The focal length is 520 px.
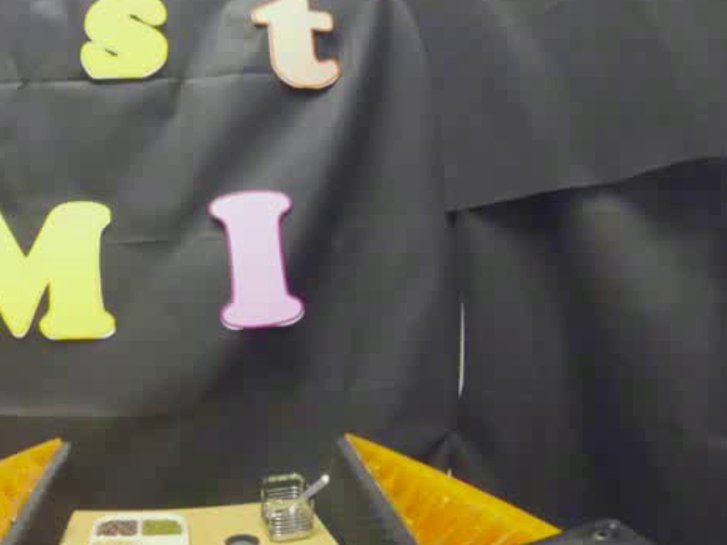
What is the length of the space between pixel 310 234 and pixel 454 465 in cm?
67.9

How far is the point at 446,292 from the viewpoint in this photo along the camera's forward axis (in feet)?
3.626

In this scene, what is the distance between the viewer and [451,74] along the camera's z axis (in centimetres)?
107.2

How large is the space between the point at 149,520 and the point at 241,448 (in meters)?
0.273

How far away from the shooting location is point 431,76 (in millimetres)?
1137

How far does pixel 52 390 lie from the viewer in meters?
0.829

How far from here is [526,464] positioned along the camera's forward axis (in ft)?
2.931

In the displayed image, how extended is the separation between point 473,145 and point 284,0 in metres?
0.625

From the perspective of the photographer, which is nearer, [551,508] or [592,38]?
[592,38]

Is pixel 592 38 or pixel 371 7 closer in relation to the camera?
pixel 592 38

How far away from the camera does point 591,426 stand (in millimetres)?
774

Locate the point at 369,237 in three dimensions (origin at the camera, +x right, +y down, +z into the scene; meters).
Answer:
(0.015, -0.083, 1.091)

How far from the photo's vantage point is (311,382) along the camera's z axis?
3.391 feet

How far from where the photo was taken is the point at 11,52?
84.3 centimetres

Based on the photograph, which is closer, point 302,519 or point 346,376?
point 302,519

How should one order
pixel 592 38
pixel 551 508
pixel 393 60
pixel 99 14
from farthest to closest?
1. pixel 393 60
2. pixel 99 14
3. pixel 551 508
4. pixel 592 38

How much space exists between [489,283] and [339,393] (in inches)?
15.80

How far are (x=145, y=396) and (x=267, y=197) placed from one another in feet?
1.725

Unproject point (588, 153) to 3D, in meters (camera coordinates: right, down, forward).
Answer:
(0.395, -0.211, 0.773)

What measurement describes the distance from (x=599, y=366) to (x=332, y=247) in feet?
2.003

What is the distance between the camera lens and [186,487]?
0.921m

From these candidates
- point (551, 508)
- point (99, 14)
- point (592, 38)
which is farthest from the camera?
point (99, 14)

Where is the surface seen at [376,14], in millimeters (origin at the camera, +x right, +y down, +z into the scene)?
(82, -740, 1160)
